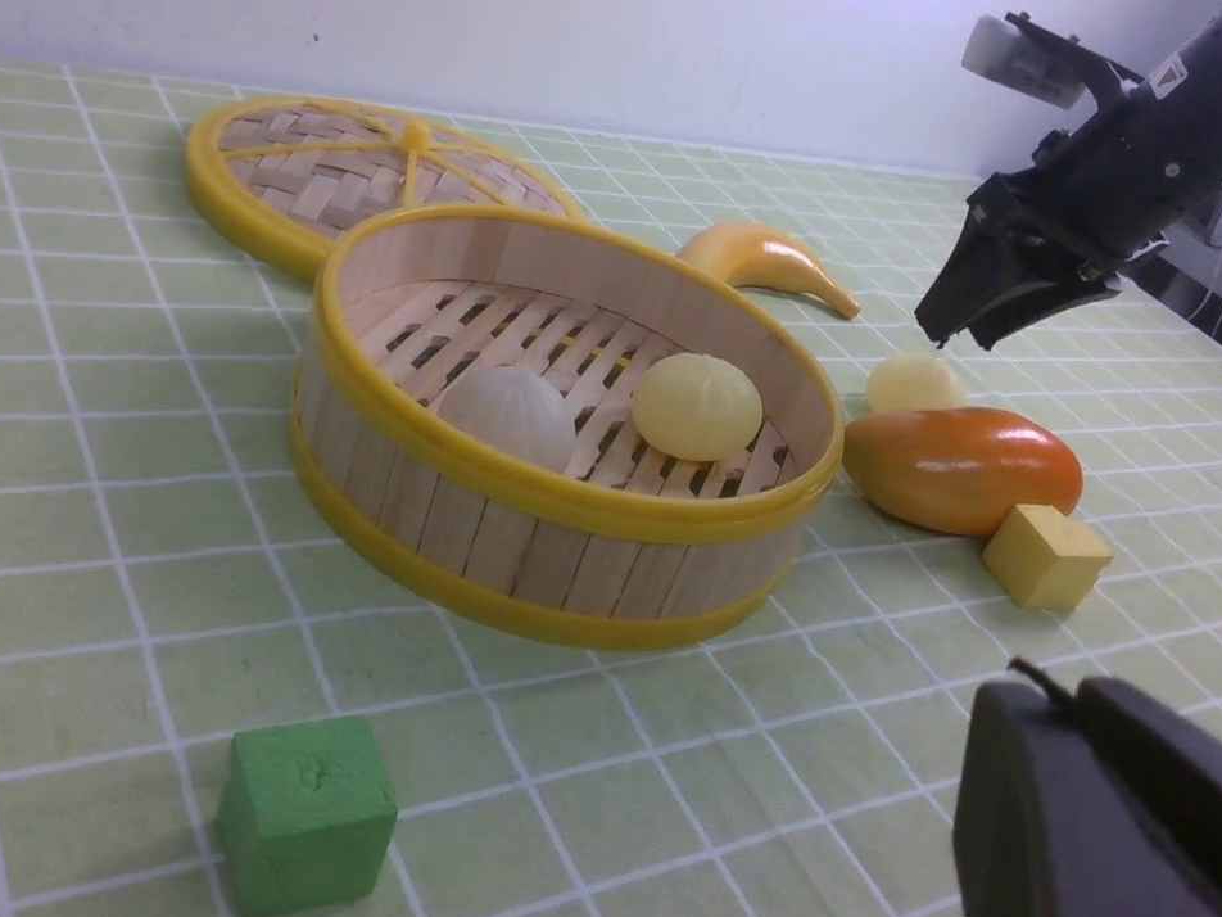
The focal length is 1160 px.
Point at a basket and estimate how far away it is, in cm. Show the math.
Position in the image: (620, 554)
Opposite edges: (311, 330), (799, 532)
Size in the image = √((799 - 311)² + (532 - 330)²) = 528 px
Real size ≈ 19.0 cm
Distance from the camera = focal length · real size / size in the image = 1160 · 19.0 / 528 = 41.7 cm
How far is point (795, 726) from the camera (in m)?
0.409
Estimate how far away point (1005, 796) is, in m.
0.101
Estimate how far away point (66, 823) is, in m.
0.291
